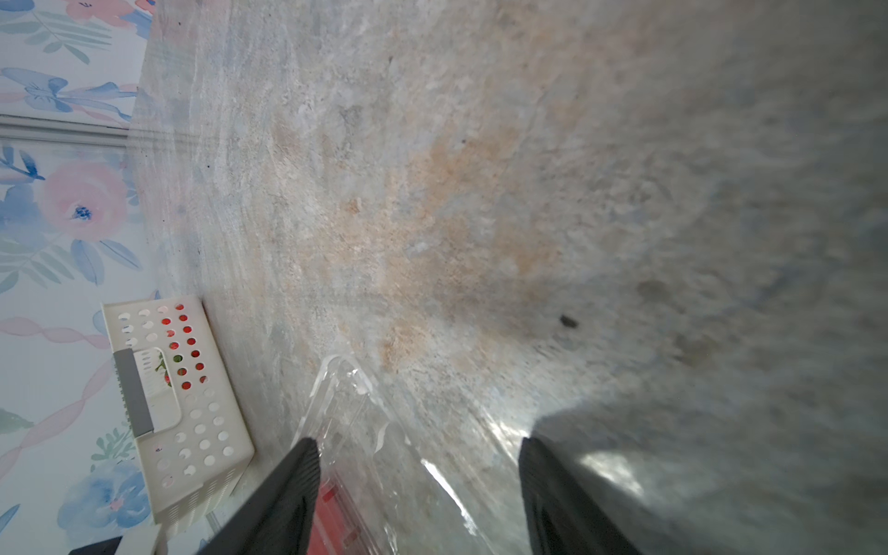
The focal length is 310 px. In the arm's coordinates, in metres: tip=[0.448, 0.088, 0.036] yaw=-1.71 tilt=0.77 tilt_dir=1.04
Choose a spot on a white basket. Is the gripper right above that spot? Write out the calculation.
White basket: at (189, 430)
Spot straight below the gripper: (471, 416)
Gap right in the image ~ -0.287 m
Gap up in the image ~ -0.124 m
Image right, in the arm's axes = (cos(yaw), sin(yaw)) = (cos(-1.71), sin(-1.71)) = (-0.139, -0.990)
Image up, in the arm's axes = (-sin(yaw), cos(yaw)) = (0.990, -0.139)
Move = gap right * image right + gap up * image up = -0.287 * (-0.139, -0.990) + (-0.124) * (0.990, -0.139) = (-0.083, 0.301) m
Target = tip + move = (0.448, 0.088) + (-0.083, 0.301) = (0.365, 0.389) m
Length of the move = sqrt((-0.083)**2 + 0.301**2) = 0.312 m
Lined up (within 0.02 m)? 0.312 >= 0.02, so no
